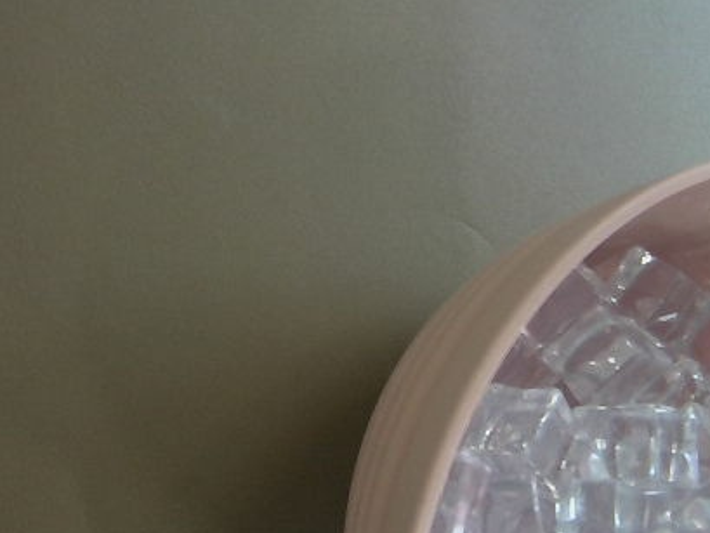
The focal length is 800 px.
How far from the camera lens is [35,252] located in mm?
213

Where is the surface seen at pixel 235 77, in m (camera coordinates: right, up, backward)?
(-0.035, 0.055, -0.230)

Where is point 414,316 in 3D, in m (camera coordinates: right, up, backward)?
(0.018, -0.016, -0.250)

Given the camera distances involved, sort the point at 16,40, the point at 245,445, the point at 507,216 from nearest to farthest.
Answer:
1. the point at 16,40
2. the point at 245,445
3. the point at 507,216

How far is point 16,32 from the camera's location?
21.0cm

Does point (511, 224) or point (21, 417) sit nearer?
point (21, 417)

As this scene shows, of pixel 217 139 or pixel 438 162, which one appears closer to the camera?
pixel 217 139

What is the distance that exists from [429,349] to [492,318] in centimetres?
2.6

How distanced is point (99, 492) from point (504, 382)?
0.375 ft

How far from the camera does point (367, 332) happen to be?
0.246 meters

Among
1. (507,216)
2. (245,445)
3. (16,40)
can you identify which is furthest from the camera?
(507,216)

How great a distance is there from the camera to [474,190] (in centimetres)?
25.7

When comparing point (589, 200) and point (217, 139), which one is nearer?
point (217, 139)

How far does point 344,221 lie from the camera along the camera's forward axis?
24.2 centimetres

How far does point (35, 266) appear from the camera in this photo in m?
0.214

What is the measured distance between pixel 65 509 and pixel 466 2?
192mm

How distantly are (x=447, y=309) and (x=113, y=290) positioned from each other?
0.093 metres

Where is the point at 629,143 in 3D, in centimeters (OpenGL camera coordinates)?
(9.4, 4.2, -27.6)

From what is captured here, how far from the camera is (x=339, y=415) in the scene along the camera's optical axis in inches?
9.60

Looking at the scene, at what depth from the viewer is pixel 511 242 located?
0.260m

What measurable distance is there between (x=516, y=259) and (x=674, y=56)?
150 mm

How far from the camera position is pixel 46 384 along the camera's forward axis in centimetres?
21.5
